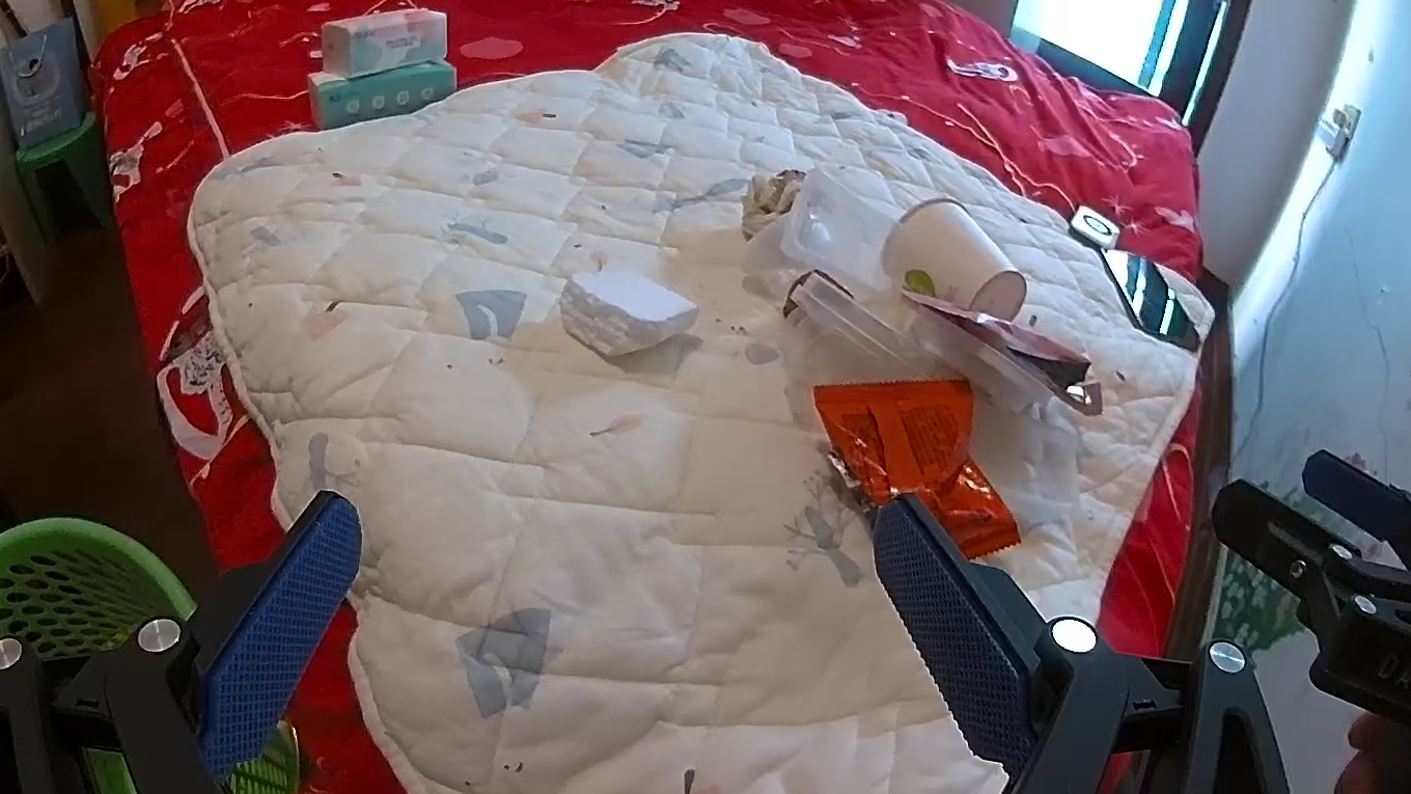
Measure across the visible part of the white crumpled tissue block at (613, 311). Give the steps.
Physical span ≈ 6.3 cm
Edges: (565, 286), (668, 340)
Apparent span = √((668 - 565)² + (340 - 286)²) = 116 px
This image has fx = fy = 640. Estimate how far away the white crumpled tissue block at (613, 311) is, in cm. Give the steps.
Depth = focal length · physical span / apparent span = 640 · 6.3 / 116 = 34.8 cm
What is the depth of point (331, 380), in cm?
31.6
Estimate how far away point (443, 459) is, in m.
0.28
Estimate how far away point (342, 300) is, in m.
0.36
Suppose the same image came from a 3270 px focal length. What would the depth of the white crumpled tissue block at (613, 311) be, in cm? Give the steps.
Depth = focal length · physical span / apparent span = 3270 · 6.3 / 116 = 177.6 cm
